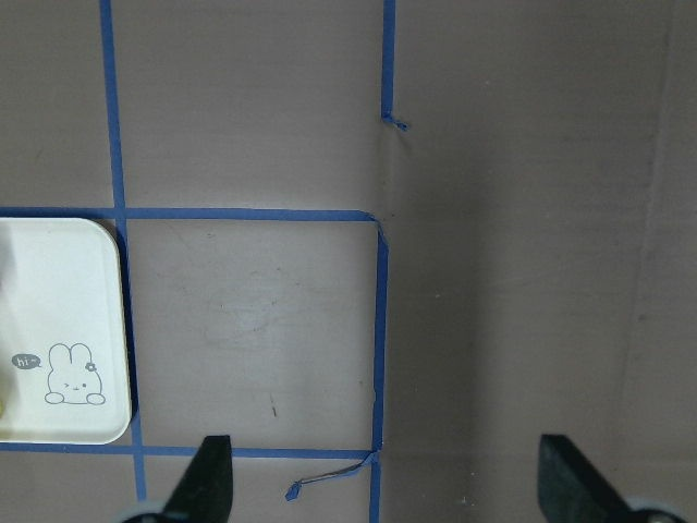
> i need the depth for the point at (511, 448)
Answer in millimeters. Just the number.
501
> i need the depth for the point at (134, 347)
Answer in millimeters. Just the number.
485
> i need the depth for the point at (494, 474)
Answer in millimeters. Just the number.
507
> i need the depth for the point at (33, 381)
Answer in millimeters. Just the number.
491
